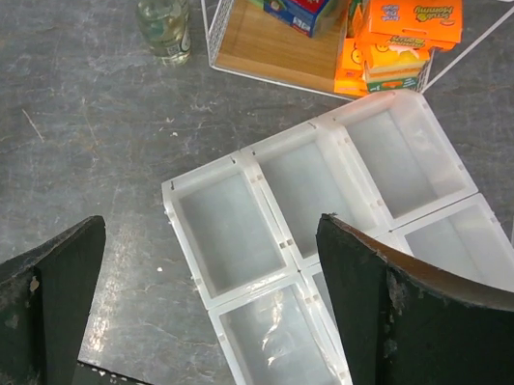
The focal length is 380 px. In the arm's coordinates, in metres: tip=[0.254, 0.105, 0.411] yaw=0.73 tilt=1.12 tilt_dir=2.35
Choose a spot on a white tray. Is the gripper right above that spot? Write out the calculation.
White tray: at (275, 332)
Spot straight below the gripper: (236, 257)
Offset right in the picture ≈ 0.050 m
Offset up in the picture ≈ -0.100 m
Picture right, in the arm's axes = (cos(yaw), sin(yaw)) = (cos(0.73), sin(0.73)) = (0.745, 0.667)
Picture up, in the arm's axes = (-sin(yaw), cos(yaw)) = (-0.667, 0.745)
Move = offset right · picture right + offset up · picture up = 0.050 · (0.745, 0.667) + (-0.100) · (-0.667, 0.745) = (0.104, -0.041) m
Target = tip + move = (0.254, 0.105) + (0.104, -0.041) = (0.358, 0.064) m
Distance to move = √(0.104² + (-0.041)²) = 0.112 m
Lined up (within 0.02 m)? 0.112 ≥ 0.02, so no
